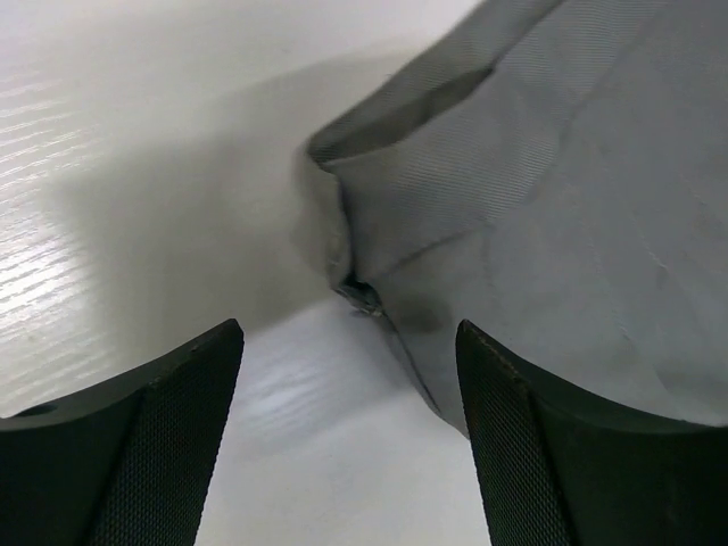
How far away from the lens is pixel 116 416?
0.075 metres

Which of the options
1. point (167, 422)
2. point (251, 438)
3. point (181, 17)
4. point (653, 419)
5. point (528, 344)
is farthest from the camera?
point (528, 344)

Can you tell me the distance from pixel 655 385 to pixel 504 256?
0.136 metres

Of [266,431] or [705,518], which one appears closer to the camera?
[705,518]

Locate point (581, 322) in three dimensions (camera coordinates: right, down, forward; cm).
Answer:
(10.7, 2.2, 21.8)

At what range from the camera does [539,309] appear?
205mm

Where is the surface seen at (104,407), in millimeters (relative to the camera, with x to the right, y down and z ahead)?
(-45, 23, 77)

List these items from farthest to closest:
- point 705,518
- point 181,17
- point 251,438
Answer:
point 251,438
point 181,17
point 705,518

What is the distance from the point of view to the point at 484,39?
0.559 feet

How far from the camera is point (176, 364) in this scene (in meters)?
0.102

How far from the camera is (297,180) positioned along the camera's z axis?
157 millimetres

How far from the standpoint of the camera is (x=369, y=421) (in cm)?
19.0

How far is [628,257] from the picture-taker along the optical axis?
0.225 m

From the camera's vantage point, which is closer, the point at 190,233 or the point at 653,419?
the point at 653,419

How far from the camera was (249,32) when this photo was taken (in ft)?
0.463

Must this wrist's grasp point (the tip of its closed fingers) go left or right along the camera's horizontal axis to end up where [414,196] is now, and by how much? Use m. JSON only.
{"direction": "right", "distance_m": 0.024}

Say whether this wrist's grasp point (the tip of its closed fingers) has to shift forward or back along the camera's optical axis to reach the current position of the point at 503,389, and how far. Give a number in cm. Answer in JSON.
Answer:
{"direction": "back", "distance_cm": 5.2}

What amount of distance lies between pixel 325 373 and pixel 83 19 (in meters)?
0.138

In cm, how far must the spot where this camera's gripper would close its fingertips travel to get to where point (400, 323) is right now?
3.6

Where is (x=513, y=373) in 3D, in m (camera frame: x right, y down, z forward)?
(0.032, 0.021, 0.097)

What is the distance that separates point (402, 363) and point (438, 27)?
13.2cm

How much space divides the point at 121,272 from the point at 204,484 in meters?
0.071

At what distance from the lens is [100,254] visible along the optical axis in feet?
0.454

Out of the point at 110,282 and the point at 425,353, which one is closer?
the point at 110,282

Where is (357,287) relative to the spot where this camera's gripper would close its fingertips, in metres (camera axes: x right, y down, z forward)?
(0.004, -0.013, 0.023)

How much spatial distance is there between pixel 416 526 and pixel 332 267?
0.137 m

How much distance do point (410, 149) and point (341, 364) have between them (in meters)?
0.087
